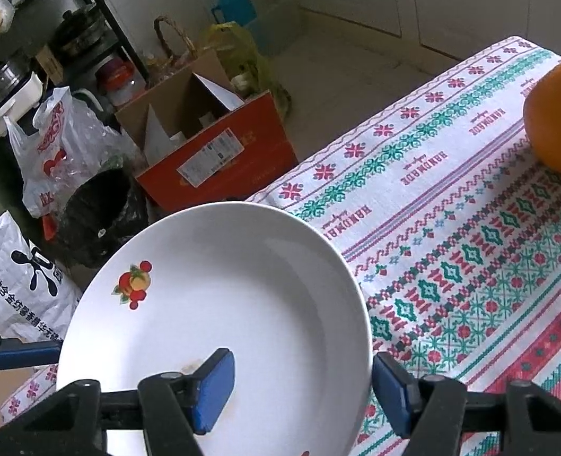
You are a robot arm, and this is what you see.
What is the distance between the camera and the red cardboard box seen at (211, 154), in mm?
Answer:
I'd estimate 752 millimeters.
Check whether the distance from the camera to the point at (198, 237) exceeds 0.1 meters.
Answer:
yes
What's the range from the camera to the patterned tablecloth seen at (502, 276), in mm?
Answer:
I'd say 195 millimeters.
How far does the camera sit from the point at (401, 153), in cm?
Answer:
Estimated at 26.4 centimeters.
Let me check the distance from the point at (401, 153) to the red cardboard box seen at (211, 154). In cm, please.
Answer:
Around 54.3 centimeters, point to point.
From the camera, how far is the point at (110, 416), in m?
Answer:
Its depth is about 0.084 meters.
